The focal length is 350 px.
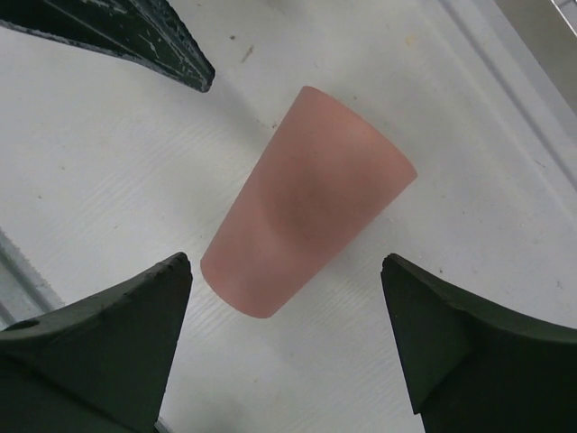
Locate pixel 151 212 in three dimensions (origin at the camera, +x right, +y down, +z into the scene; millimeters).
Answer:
(-105, -5, 265)

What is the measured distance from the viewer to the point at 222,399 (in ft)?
0.884

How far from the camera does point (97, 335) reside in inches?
3.05

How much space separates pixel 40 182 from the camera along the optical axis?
0.877 feet

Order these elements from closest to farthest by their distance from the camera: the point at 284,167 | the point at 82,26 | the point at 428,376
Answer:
the point at 428,376
the point at 82,26
the point at 284,167

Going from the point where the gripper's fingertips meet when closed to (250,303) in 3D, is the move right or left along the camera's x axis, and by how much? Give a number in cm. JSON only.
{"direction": "left", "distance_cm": 2.2}

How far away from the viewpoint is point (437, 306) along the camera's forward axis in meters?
0.095

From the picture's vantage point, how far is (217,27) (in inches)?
10.16

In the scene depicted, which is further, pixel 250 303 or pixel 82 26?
pixel 250 303

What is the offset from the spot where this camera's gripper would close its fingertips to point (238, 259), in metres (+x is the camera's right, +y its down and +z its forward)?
(-0.028, 0.005, 0.052)

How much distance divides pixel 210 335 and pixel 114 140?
0.542ft

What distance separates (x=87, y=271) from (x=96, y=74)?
0.492ft

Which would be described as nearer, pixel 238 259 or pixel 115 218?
pixel 238 259

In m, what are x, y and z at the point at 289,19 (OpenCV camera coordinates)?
(0.000, -0.147, 0.256)

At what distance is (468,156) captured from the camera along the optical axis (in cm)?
25.6

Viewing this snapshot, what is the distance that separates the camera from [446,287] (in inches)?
4.13

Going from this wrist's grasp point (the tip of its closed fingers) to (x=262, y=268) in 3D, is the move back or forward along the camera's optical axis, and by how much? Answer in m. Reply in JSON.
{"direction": "forward", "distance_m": 0.049}

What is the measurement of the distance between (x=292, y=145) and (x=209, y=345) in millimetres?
170

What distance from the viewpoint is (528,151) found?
254mm

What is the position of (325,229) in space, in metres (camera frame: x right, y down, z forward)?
(0.019, 0.006, 0.190)

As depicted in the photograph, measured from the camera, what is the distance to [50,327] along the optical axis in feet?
0.234

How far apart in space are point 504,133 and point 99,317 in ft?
0.915

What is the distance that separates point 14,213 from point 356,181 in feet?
0.865

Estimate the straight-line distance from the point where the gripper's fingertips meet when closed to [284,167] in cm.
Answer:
6.0

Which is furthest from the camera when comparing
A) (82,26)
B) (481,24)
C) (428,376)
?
(481,24)

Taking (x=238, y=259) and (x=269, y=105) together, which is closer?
(x=238, y=259)

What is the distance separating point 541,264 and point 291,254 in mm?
196
